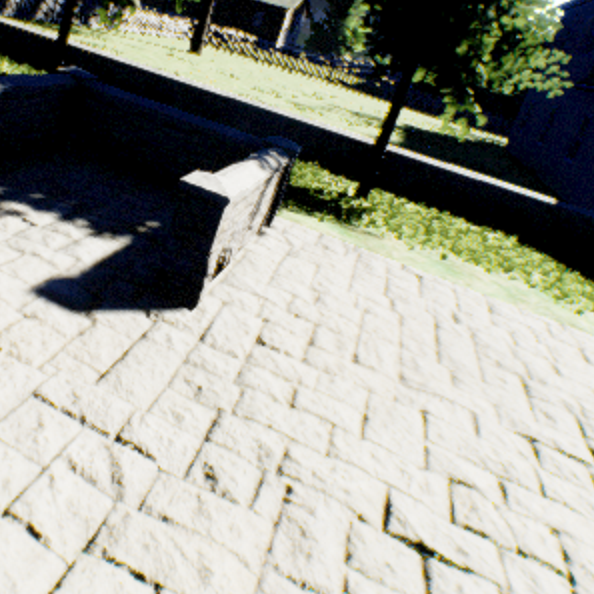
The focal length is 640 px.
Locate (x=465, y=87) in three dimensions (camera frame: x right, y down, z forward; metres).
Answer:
(2.65, -3.46, 10.70)

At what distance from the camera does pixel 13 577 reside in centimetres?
273

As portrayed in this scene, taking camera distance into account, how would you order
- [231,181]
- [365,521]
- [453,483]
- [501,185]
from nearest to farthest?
[365,521]
[453,483]
[231,181]
[501,185]

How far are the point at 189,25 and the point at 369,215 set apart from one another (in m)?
34.6

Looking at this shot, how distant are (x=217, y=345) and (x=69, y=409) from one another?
1560 millimetres

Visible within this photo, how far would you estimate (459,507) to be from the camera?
4.50 m

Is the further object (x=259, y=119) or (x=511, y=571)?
(x=259, y=119)

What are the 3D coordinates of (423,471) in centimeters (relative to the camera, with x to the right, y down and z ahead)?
(75, 108, 469)

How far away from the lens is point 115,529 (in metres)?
3.17

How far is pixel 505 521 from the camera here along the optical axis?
180 inches

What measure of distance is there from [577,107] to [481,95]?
73.7ft

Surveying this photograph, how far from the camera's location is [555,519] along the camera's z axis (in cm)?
481

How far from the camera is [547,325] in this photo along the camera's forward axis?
28.3ft

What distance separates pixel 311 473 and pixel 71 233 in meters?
3.32

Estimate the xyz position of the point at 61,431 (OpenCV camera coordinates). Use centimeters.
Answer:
(-134, 74, 358)

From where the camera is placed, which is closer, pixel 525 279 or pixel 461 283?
pixel 461 283

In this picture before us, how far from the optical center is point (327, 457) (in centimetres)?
440

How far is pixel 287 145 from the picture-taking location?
26.3 ft

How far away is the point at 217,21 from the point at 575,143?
1872 inches

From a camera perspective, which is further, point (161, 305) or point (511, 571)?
point (161, 305)

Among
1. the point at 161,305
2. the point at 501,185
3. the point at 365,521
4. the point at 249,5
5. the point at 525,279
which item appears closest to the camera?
the point at 365,521

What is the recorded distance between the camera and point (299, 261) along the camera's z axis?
7.59 m

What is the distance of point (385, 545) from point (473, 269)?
656cm
